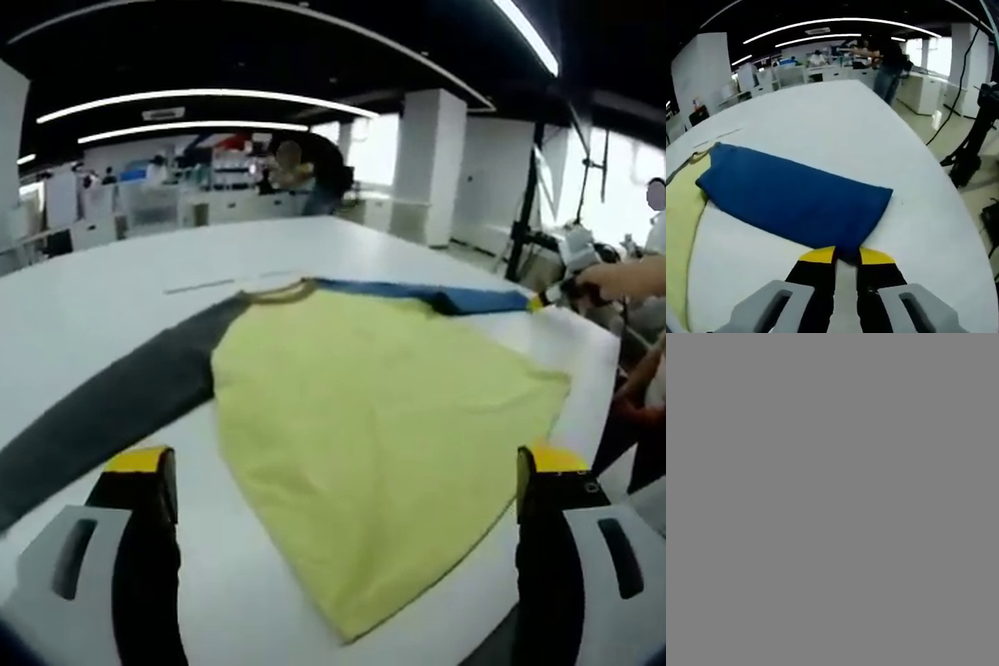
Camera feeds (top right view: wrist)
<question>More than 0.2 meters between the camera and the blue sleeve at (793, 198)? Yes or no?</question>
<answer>no</answer>
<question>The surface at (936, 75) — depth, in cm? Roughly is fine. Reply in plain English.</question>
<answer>Looking through the camera, the surface at (936, 75) is about 287 centimeters away.</answer>
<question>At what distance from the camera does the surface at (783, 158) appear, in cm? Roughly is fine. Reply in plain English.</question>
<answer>The depth of the surface at (783, 158) is 22 centimeters.</answer>
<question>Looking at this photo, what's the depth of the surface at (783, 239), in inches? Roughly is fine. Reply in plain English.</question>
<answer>The distance from the camera to the surface at (783, 239) is 5 inches.</answer>
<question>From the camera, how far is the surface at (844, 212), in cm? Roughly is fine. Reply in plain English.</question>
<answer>The estimated depth of the surface at (844, 212) from the camera is 14 centimeters.</answer>
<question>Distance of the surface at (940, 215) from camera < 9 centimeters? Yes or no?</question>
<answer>no</answer>
